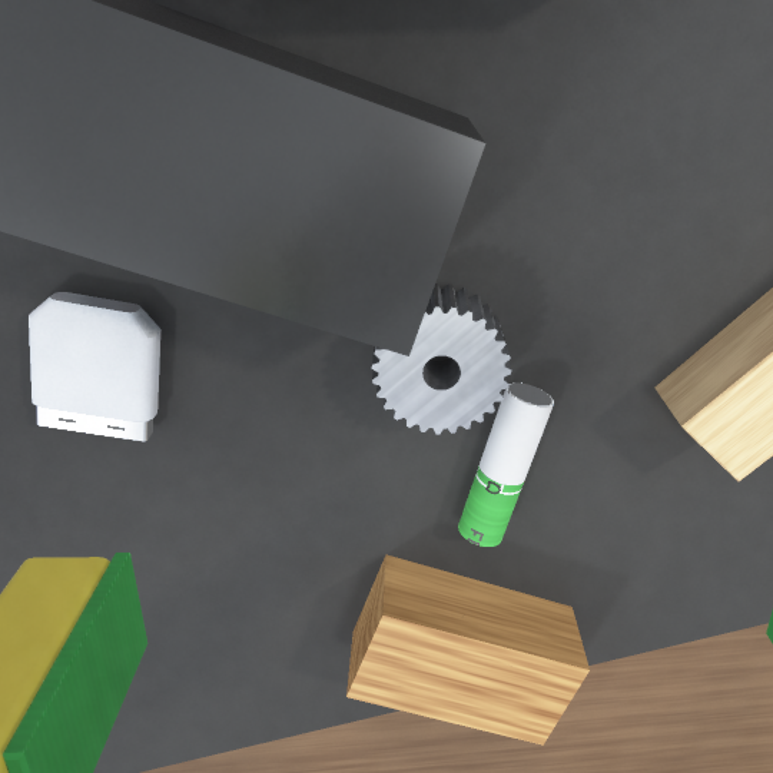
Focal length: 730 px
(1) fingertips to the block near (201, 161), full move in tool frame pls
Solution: left 4.7 cm, up 6.0 cm, forward 5.3 cm
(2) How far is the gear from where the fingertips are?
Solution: 8.9 cm
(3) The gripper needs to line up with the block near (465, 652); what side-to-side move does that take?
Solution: right 0.8 cm
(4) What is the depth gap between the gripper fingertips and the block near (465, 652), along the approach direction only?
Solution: 7.5 cm
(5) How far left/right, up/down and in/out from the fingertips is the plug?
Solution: left 9.3 cm, up 0.1 cm, forward 9.4 cm
